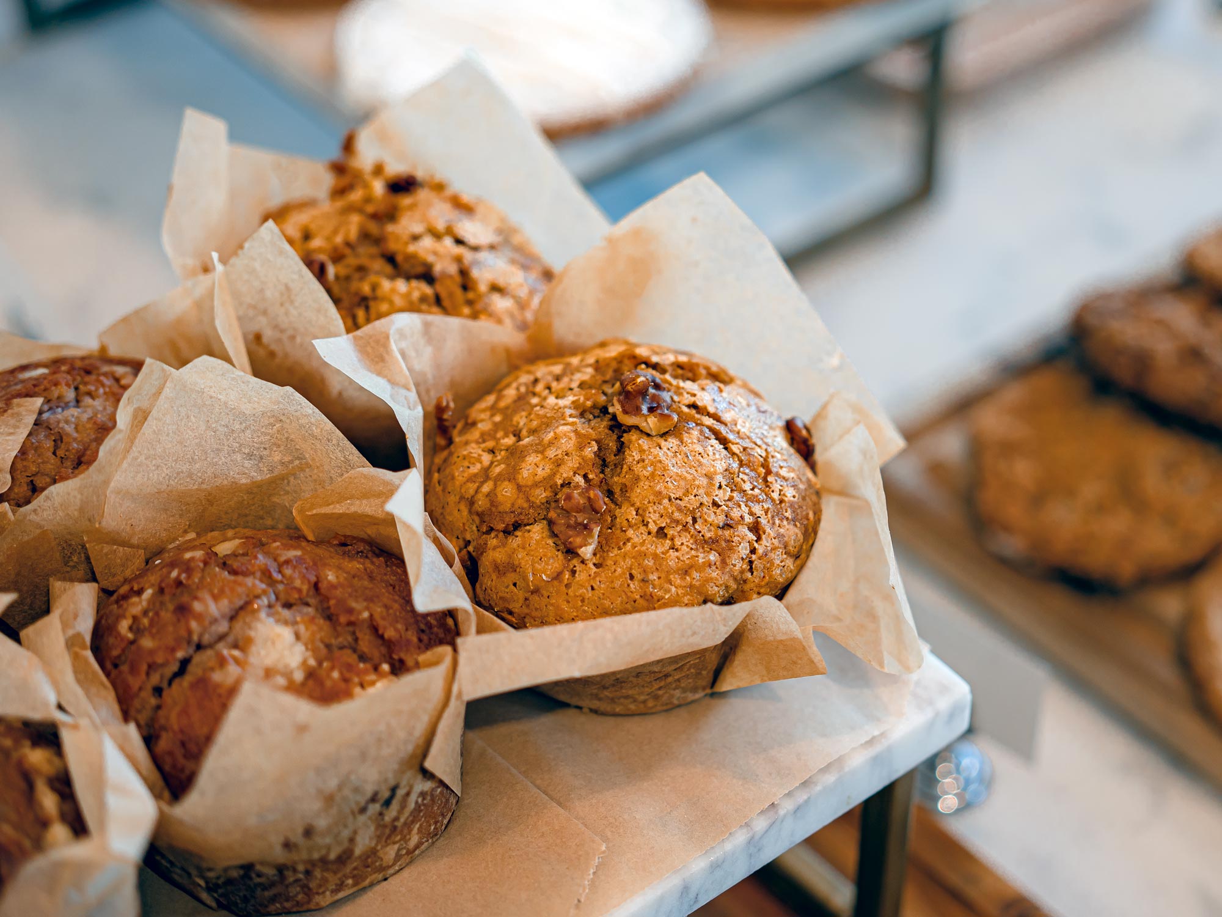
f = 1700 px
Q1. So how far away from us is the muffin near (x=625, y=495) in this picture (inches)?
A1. 13.7 in

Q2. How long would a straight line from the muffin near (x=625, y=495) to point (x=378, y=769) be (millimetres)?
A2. 76 mm

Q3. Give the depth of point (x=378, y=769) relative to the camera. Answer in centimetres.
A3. 31.4 cm

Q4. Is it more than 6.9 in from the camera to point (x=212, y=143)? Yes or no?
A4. yes

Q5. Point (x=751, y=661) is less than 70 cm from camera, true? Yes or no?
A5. yes

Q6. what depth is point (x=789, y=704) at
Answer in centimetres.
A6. 36.5 cm

